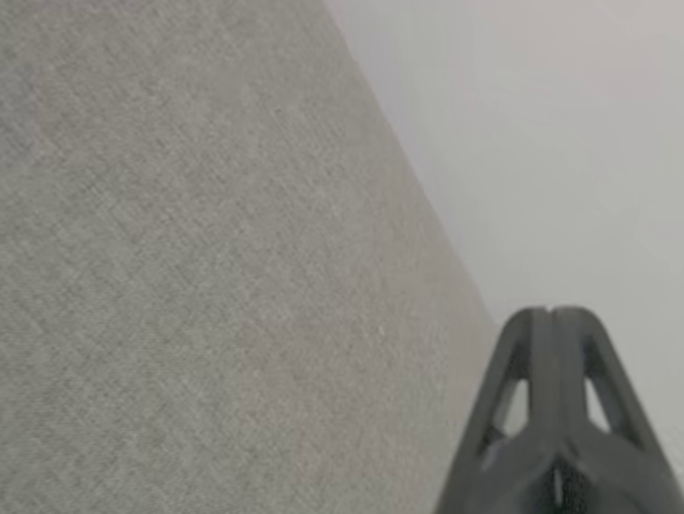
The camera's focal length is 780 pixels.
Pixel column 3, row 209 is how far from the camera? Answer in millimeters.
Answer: Estimated at 218 mm.
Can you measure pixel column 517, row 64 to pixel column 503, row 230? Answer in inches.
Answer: Best guess: 6.4 in.
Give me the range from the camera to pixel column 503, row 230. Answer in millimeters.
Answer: Maybe 703 mm.
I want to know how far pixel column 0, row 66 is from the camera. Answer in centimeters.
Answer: Roughly 22.9 cm.
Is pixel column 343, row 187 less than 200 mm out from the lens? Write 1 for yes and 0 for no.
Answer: 0
